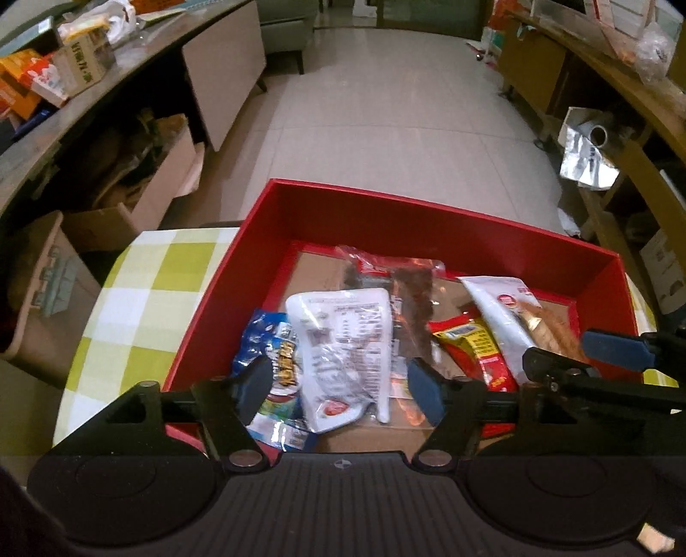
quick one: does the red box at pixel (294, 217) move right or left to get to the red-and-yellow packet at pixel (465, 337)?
Right.
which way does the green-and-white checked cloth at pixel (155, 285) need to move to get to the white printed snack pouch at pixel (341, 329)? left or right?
Right.
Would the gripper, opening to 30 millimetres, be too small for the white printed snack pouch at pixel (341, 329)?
Yep.
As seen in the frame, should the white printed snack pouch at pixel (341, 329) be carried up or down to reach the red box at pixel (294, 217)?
Up.
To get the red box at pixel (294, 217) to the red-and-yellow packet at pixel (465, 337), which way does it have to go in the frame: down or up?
Down.
